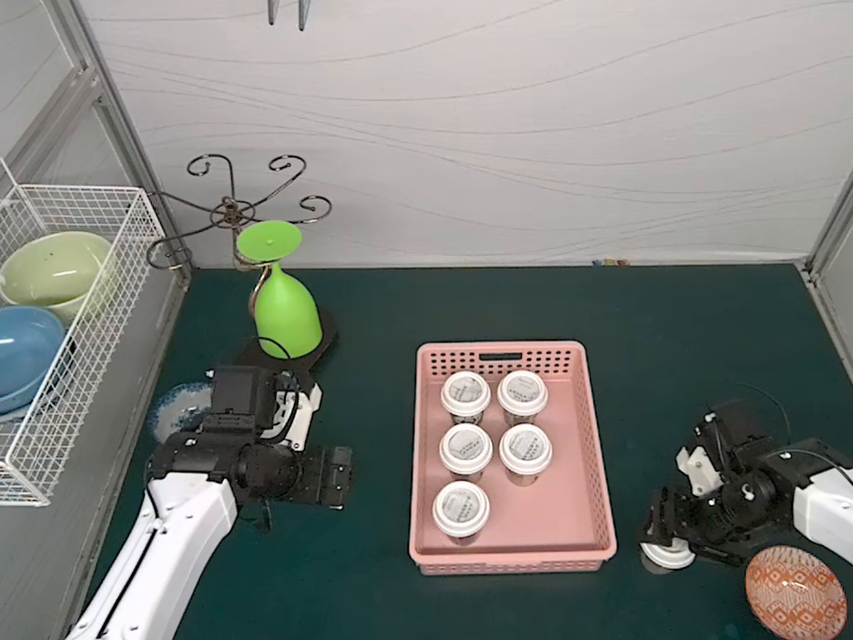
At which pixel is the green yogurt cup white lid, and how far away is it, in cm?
(465, 395), 98.2 cm
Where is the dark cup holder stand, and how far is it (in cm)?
(230, 212), 85.1 cm
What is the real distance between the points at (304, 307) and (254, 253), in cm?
11.6
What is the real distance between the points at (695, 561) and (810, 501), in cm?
28.0
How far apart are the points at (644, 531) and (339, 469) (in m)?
0.385
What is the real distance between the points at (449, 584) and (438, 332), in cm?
41.1
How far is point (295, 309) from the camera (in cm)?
85.5
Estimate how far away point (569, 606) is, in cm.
85.3
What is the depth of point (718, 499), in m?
0.723
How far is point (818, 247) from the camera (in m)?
1.242
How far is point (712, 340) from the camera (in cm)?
113.8
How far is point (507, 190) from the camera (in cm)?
116.1
